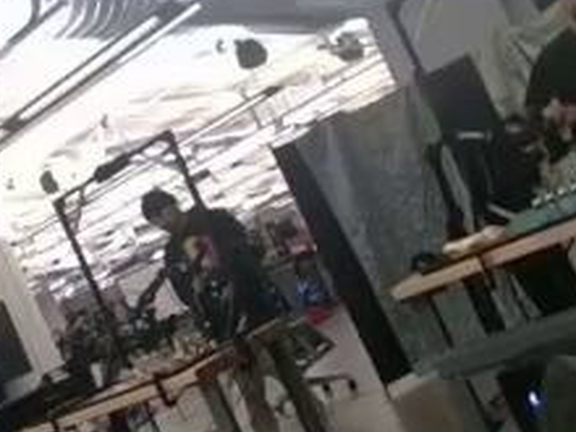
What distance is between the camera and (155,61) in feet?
16.09

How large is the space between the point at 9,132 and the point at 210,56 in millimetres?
1251

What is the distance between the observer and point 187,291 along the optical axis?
11.472ft

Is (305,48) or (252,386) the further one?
(305,48)

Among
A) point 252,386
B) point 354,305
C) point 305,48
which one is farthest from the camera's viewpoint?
point 305,48

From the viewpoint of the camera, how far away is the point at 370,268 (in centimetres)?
440.4

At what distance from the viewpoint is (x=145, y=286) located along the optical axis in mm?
3628

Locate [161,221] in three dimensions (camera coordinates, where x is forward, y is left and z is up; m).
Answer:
(3.675, 0.564, -0.024)

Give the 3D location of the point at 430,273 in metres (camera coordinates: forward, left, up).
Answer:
(2.859, -0.453, -0.192)

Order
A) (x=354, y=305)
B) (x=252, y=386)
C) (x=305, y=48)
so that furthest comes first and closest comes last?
(x=305, y=48), (x=354, y=305), (x=252, y=386)

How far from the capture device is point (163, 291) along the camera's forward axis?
357.1 centimetres

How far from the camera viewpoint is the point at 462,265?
2776 millimetres

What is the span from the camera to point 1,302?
14.001 ft

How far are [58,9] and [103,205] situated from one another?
92.4 centimetres

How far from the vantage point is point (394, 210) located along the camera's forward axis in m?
4.41

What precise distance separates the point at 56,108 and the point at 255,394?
2.24 metres

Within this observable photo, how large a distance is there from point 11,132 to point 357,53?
205.9cm

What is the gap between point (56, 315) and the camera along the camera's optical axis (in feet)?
13.81

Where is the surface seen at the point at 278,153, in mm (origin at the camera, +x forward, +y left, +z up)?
(4526, 66, 326)

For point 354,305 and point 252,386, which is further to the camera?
point 354,305

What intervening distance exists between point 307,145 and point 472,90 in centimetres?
86.8

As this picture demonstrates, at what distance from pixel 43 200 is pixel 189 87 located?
3.517ft
